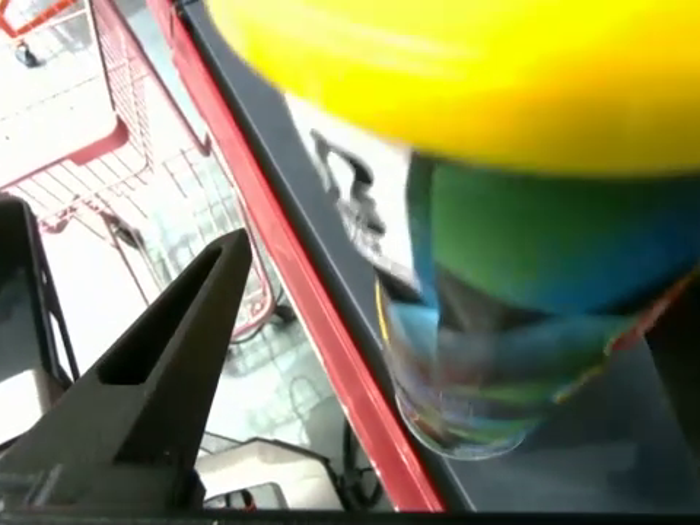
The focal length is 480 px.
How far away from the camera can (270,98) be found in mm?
341

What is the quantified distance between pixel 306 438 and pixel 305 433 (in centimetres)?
1.1

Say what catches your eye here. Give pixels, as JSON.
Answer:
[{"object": "red cart", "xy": [61, 131]}, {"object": "can", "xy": [543, 292]}]

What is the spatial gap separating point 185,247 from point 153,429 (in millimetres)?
1360

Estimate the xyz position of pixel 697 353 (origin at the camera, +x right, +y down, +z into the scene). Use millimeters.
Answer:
(65, 17, 84)

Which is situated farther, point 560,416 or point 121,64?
point 121,64

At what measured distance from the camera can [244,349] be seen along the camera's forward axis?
1288 millimetres

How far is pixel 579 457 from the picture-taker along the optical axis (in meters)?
0.20

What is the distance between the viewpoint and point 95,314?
1.28 meters

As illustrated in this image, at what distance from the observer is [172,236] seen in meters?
1.39

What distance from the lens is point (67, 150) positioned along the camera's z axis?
0.67m

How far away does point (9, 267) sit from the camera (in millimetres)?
463

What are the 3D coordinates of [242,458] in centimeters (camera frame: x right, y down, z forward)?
(-20.5, 37.8, 94.5)

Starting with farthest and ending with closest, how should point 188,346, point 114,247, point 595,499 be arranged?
point 114,247 → point 595,499 → point 188,346

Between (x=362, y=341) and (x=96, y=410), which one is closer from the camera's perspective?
(x=96, y=410)

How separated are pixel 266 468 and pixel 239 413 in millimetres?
321

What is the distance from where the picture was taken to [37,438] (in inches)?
2.84

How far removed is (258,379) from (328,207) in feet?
3.42
